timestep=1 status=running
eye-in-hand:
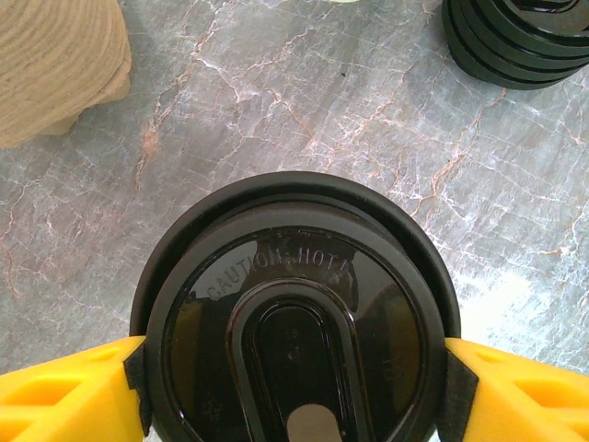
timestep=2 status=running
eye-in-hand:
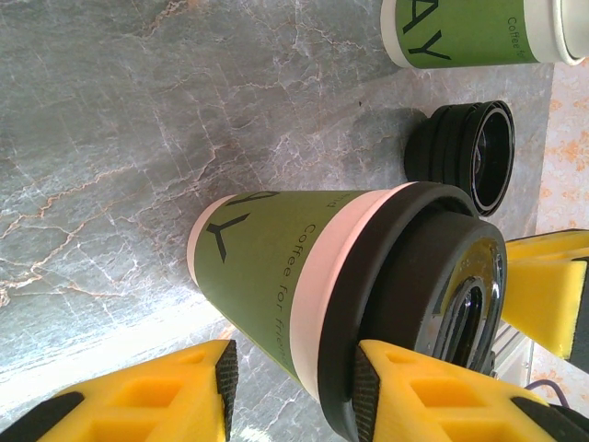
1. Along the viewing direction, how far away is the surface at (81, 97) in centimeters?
Approximately 14.5 centimeters.
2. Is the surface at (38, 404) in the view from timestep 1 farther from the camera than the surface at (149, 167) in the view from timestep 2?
No.
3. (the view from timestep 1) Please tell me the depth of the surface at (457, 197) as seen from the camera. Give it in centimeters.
Approximately 21.7 centimeters.
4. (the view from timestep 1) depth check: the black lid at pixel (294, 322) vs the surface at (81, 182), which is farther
The surface at (81, 182).
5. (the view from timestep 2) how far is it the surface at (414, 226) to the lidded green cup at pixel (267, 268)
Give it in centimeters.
Approximately 4.8 centimeters.
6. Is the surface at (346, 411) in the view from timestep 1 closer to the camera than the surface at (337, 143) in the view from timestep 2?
Yes.
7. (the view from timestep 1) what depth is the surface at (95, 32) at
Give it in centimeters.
Approximately 15.9 centimeters.
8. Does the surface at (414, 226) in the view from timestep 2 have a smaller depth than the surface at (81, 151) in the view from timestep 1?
Yes.
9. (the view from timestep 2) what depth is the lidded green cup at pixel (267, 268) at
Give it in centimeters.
Approximately 12.0 centimeters.
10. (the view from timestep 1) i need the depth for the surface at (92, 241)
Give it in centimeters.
Approximately 22.3 centimeters.
